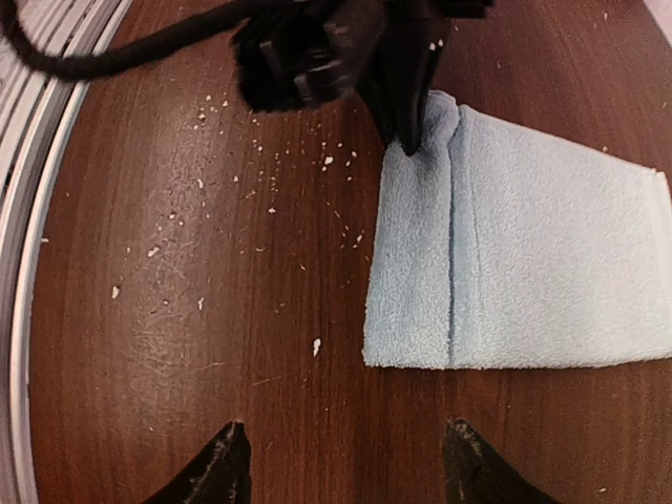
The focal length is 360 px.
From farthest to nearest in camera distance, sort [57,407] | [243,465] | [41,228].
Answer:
[41,228] → [57,407] → [243,465]

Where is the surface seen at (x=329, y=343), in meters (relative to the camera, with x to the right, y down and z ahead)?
(-0.006, 0.048, 0.178)

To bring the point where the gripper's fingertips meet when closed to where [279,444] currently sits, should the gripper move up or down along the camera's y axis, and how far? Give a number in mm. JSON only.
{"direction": "down", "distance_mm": 45}

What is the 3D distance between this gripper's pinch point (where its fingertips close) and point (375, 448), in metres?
0.090

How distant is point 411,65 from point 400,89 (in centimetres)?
1.4

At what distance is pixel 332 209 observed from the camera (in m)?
0.195

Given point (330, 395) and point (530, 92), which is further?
point (530, 92)

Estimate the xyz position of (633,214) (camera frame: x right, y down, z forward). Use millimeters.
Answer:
(235, -28, 218)

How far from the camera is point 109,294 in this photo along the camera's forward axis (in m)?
0.171

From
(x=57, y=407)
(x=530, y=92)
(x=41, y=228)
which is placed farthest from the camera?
(x=530, y=92)

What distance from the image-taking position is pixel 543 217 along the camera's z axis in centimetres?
20.5

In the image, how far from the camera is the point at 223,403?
165 mm

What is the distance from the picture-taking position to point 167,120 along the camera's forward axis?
200mm

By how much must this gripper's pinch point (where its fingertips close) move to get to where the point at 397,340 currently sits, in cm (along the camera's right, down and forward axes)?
(2.6, -1.0, 7.7)

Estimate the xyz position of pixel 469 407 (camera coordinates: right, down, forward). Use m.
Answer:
(0.071, 0.087, 0.175)

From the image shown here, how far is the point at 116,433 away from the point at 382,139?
0.222 metres

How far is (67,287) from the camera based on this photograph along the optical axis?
0.553 feet

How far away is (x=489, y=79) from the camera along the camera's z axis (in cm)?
23.3

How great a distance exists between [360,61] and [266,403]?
0.158 metres

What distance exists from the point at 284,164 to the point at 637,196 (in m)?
0.282

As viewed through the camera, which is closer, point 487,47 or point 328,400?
point 328,400

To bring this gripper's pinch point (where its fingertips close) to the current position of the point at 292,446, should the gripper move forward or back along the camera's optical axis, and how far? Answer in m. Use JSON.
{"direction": "forward", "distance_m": 0.070}

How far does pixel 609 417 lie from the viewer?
0.587ft

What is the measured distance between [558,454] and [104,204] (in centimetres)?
32.3

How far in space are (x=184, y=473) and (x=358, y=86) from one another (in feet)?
0.543

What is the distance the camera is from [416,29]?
12.5 centimetres
